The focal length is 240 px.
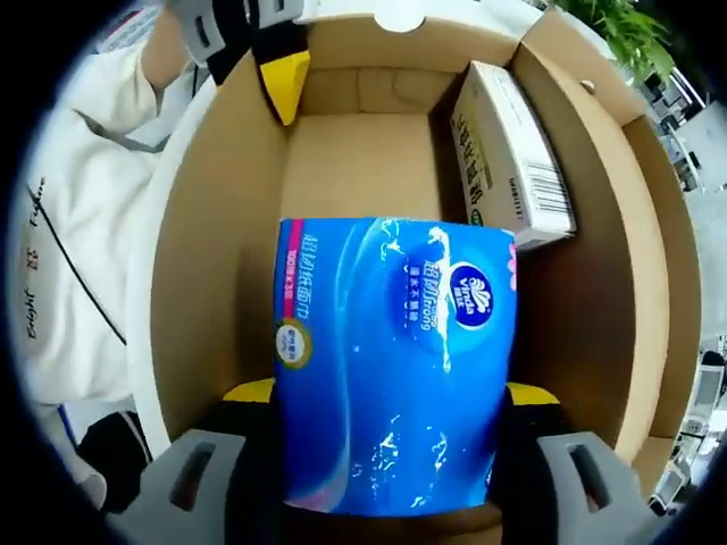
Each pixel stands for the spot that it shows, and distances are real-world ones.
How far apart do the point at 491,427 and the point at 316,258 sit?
91mm

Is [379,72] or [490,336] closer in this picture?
[490,336]

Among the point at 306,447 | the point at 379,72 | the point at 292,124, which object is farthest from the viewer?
the point at 292,124

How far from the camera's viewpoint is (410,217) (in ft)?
0.479

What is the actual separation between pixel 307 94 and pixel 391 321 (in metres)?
0.166

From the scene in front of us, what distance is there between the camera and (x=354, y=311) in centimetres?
7.6

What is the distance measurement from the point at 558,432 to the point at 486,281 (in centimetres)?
6.1

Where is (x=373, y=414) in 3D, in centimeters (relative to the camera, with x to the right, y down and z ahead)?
(-0.3, 4.6, 7.0)

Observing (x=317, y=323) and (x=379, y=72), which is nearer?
(x=317, y=323)

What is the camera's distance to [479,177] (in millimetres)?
120

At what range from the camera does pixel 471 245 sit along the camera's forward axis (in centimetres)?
7.9

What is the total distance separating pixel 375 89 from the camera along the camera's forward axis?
0.132 m

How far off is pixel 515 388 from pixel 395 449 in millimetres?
56

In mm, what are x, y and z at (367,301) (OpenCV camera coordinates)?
(-5, 8, 76)

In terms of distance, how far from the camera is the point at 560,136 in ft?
0.250

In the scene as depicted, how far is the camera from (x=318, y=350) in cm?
7.4

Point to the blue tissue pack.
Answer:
(392, 363)

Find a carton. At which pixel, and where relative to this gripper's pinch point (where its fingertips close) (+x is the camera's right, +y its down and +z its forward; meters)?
(506, 142), offset (0.045, -0.117, -0.041)

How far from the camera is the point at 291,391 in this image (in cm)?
7.3

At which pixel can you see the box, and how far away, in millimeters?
(227, 227), 91 millimeters
